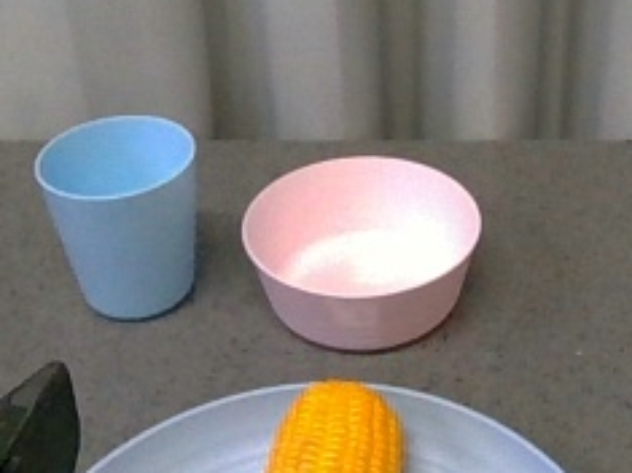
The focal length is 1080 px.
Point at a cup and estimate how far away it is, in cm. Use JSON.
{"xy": [125, 210], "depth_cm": 50.0}
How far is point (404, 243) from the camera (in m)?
0.589
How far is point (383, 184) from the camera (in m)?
0.595
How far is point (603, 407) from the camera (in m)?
0.490
